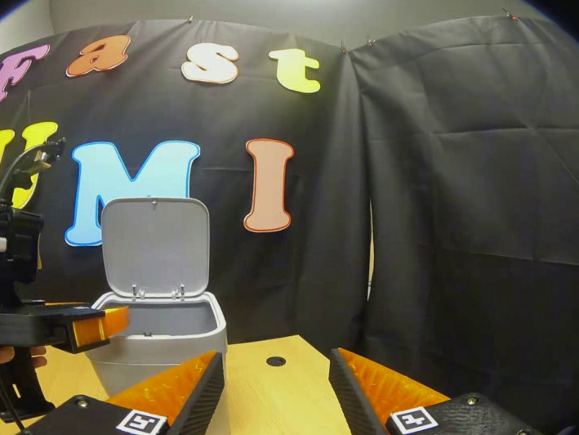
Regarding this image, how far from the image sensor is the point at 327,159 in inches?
32.68

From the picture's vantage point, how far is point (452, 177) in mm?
589

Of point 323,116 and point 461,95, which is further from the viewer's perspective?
point 323,116

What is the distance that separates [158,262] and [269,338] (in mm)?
524

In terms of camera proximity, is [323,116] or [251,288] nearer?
[251,288]

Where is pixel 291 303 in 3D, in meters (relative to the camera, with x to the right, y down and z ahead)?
(0.008, 0.313, 0.791)

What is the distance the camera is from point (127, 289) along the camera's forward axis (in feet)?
1.217

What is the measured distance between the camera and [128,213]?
36.9cm

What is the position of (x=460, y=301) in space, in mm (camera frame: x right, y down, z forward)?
(451, 231, 540)

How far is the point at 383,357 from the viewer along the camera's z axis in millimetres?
693

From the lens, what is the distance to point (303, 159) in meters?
0.794

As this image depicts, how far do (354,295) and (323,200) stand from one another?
364 mm

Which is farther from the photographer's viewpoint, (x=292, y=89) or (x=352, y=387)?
(x=292, y=89)

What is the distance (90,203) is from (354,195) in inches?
29.81

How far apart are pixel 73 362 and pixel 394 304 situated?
3.083 ft

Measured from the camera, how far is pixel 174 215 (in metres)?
0.401

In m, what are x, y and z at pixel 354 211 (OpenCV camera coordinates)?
(0.208, -0.025, 0.810)

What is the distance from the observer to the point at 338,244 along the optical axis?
812mm

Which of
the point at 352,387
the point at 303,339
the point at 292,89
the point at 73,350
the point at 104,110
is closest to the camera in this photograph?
the point at 352,387

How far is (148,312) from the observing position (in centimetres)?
37.7

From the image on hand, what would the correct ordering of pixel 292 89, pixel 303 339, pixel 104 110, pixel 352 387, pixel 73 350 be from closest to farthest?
1. pixel 352 387
2. pixel 73 350
3. pixel 104 110
4. pixel 303 339
5. pixel 292 89

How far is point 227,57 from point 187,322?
90.1cm

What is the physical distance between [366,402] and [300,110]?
0.874 m
